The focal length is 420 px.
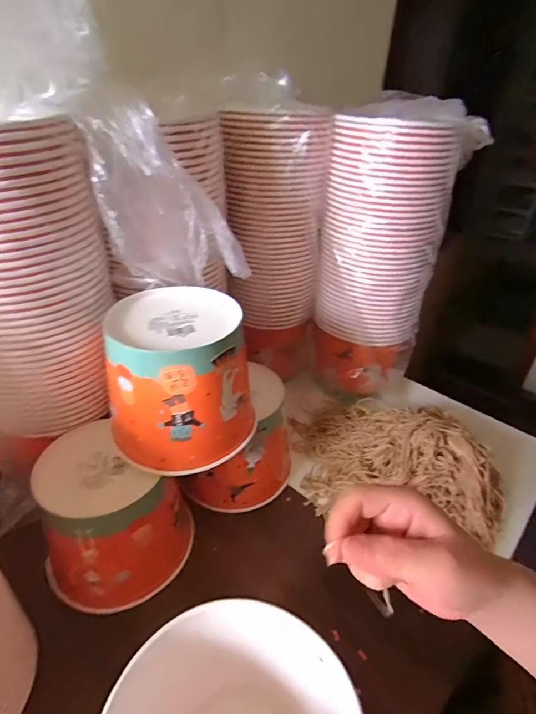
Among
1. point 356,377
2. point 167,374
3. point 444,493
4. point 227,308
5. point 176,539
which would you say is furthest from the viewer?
point 356,377

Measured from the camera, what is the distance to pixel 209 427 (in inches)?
15.93

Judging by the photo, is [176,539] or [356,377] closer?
[176,539]

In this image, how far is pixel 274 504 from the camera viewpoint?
1.837 ft

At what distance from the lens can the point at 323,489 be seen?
0.564 m

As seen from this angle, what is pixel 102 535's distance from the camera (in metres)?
0.389

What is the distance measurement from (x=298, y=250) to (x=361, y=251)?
0.092m

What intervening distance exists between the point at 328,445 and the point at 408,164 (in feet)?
1.277

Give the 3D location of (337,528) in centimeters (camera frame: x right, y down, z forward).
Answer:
(3.8, 9.4, 22.9)

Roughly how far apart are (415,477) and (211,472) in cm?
25.4

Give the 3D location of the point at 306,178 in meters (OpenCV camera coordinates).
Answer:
(0.049, -0.231, 0.539)

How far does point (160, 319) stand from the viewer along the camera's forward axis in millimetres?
421

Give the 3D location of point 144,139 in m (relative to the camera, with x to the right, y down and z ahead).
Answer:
(-0.110, -0.194, 0.373)

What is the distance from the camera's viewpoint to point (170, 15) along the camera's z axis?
1.787ft

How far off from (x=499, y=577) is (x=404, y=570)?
0.196 feet

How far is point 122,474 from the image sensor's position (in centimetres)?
42.7

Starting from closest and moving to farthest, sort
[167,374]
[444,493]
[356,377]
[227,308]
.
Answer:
[167,374] → [227,308] → [444,493] → [356,377]

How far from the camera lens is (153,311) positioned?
0.429m

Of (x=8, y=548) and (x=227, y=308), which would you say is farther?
(x=8, y=548)

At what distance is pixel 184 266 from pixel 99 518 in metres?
0.259

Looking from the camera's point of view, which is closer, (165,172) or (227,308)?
(165,172)

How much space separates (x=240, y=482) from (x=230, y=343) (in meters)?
0.215

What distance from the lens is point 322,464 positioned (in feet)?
1.996
